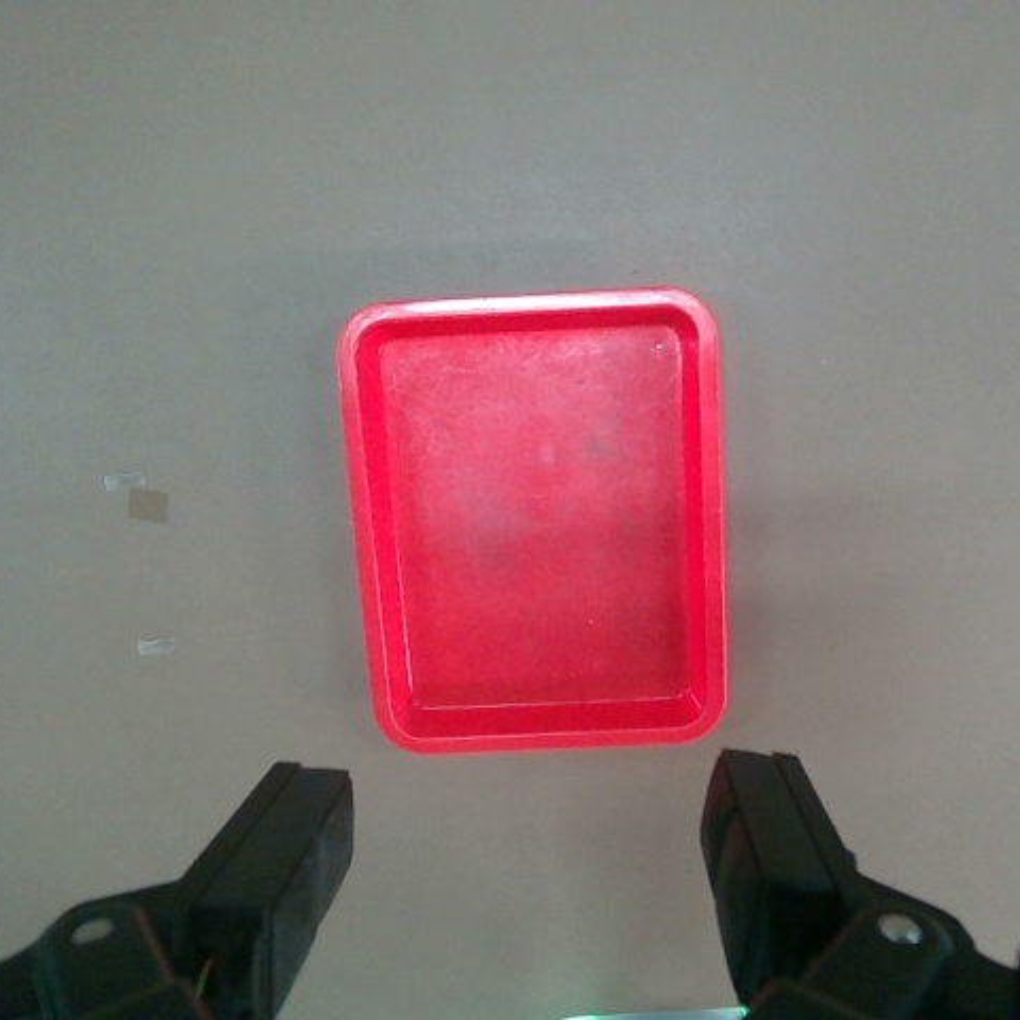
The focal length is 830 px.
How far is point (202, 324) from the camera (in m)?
0.594
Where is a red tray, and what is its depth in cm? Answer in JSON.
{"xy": [532, 436], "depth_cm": 60.4}
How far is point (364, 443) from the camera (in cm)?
58.2
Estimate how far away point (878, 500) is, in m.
0.609
